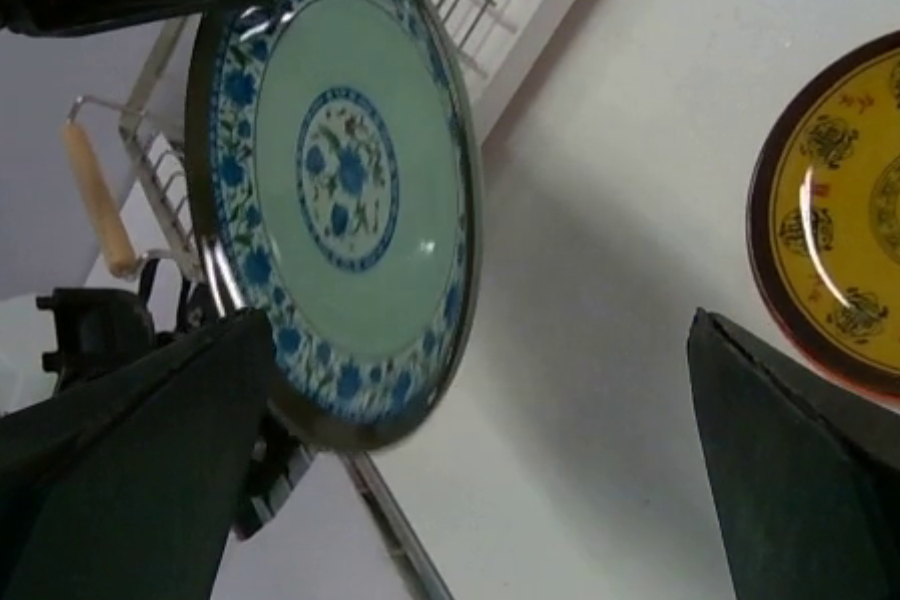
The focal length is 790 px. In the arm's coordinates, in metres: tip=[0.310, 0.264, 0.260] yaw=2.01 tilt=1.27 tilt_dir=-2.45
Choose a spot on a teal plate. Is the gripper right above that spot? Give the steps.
Teal plate: pixel (333, 157)
Where the gripper would land: (862, 410)
Error right in the picture ≈ -0.073 m
Error up in the picture ≈ 0.060 m
Picture right, in the arm's axes = (cos(yaw), sin(yaw)) = (cos(2.01), sin(2.01)) = (-0.425, 0.905)
Picture up, in the arm's axes = (-sin(yaw), cos(yaw)) = (-0.905, -0.425)
Move = error right * picture right + error up * picture up = -0.073 * (-0.425, 0.905) + 0.060 * (-0.905, -0.425) = (-0.023, -0.092) m
Goal = tip + move = (0.310, 0.264) + (-0.023, -0.092) = (0.287, 0.172) m
Length of the move = sqrt((-0.023)^2 + (-0.092)^2) = 0.095 m
Lined up (within 0.02 m)? 0.095 >= 0.02, so no
